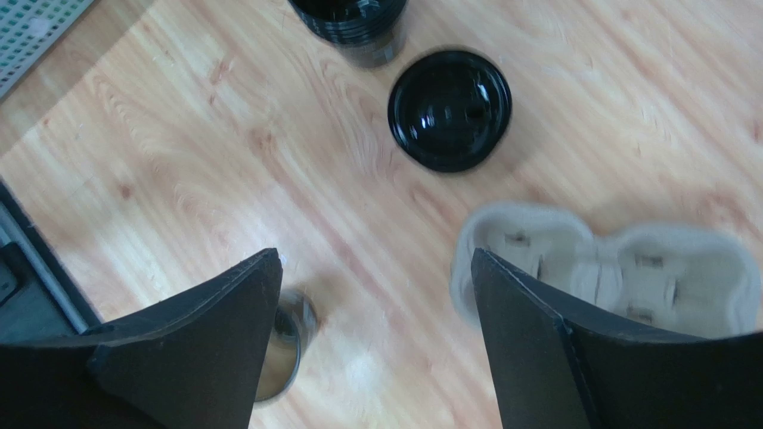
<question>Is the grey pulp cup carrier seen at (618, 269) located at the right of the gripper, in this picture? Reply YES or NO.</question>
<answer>YES.</answer>
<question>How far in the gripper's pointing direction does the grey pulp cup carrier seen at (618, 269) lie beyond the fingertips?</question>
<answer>Around 2.7 in.</answer>
